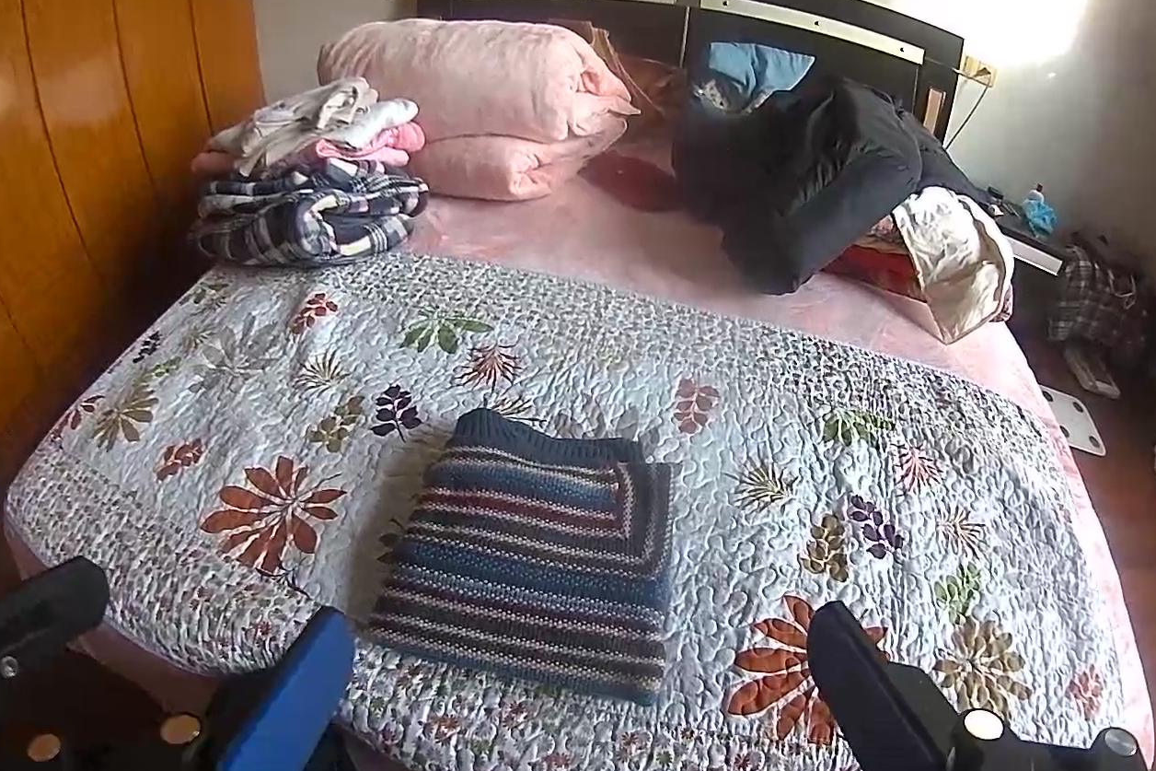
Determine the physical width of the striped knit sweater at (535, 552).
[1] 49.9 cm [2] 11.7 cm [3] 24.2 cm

[3] 24.2 cm

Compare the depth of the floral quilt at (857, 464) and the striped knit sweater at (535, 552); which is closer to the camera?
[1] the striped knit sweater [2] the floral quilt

[1] the striped knit sweater

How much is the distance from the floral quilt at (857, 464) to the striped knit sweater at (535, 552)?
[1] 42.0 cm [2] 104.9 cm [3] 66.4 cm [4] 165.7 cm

[1] 42.0 cm

